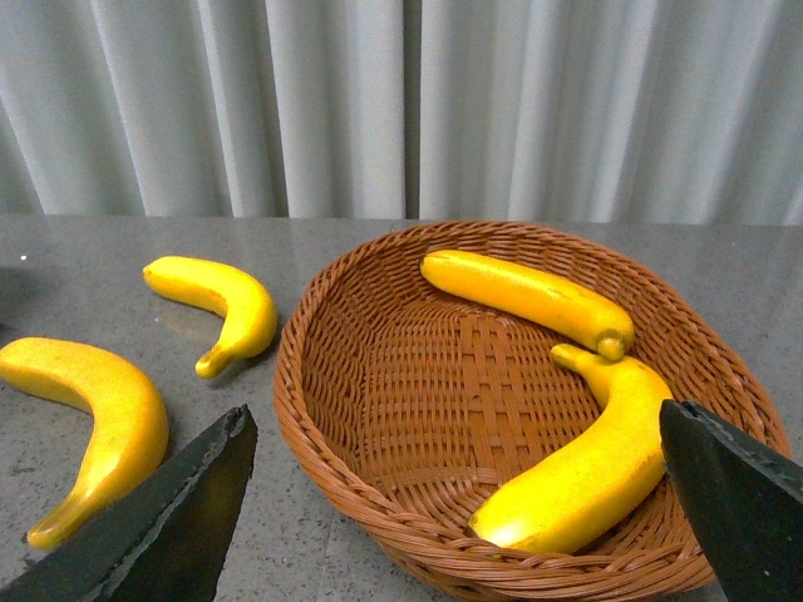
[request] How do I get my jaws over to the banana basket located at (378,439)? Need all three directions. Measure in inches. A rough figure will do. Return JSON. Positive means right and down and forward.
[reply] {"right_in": -1, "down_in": 6, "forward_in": 5}
